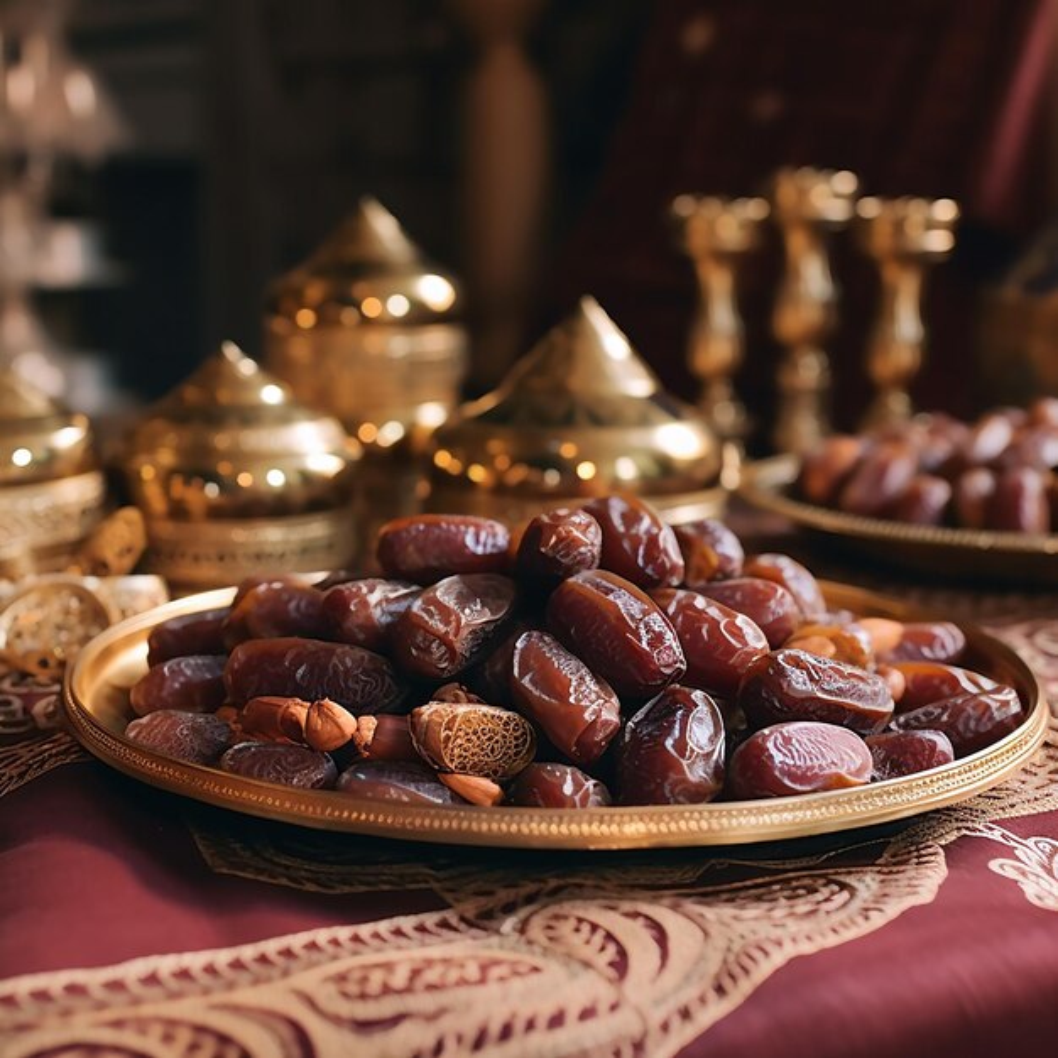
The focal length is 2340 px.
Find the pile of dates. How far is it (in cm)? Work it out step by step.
Location: (560, 671)
Endpoints: (147, 671), (1013, 692)
Span in pixels = √((1013 - 147)² + (692 - 671)²) = 866 px
Physical span ≈ 20.9 cm
Depth = focal length × physical span / span in pixels = 2340 × 20.9 / 866 = 56.5 cm
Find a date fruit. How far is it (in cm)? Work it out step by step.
Location: (313, 673)
Endpoints: (227, 665), (404, 685)
Span in pixels = √((404 - 227)² + (685 - 665)²) = 178 px
Physical span ≈ 4.3 cm
Depth = focal length × physical span / span in pixels = 2340 × 4.3 / 178 = 56.5 cm
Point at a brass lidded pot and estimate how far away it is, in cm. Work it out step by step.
Location: (575, 433)
Endpoints: (436, 443), (703, 423)
Span in pixels = √((703 - 436)² + (443 - 423)²) = 268 px
Physical span ≈ 9.5 cm
Depth = focal length × physical span / span in pixels = 2340 × 9.5 / 268 = 82.9 cm
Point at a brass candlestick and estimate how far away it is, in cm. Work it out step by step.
Location: (807, 298)
Endpoints: (796, 450), (813, 169)
Span in pixels = √((813 - 796)² + (450 - 169)²) = 282 px
Physical span ≈ 14.4 cm
Depth = focal length × physical span / span in pixels = 2340 × 14.4 / 282 = 119.5 cm
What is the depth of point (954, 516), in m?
0.882
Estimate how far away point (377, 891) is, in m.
0.533
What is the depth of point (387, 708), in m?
0.567
